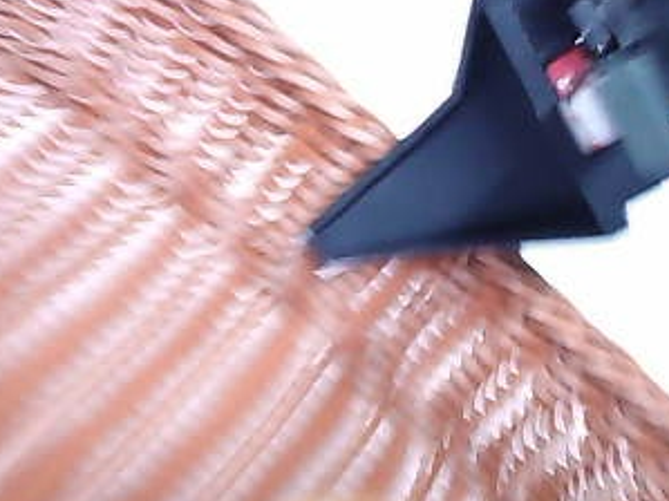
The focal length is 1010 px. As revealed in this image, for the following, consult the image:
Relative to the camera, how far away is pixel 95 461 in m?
0.28

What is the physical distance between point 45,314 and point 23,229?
2.8cm

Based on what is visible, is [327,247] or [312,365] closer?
[327,247]

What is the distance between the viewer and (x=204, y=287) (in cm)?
31.8

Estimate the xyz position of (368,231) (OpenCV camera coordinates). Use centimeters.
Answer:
(0.8, -0.5, 25.7)

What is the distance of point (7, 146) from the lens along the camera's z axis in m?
0.32

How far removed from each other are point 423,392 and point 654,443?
0.07 meters

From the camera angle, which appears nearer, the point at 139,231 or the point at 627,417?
the point at 627,417

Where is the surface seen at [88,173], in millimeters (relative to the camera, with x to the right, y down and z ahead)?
(-76, -24, 321)

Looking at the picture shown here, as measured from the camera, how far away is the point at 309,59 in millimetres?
283

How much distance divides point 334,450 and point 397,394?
0.03 metres

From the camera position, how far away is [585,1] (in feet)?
0.69

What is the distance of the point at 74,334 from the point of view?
30.3cm

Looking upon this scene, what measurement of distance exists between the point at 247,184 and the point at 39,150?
0.218 ft

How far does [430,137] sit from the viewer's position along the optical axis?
9.44 inches

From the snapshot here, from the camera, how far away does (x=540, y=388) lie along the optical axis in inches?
11.40

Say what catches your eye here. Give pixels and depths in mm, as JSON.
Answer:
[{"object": "basket", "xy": [32, 258], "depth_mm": 311}]
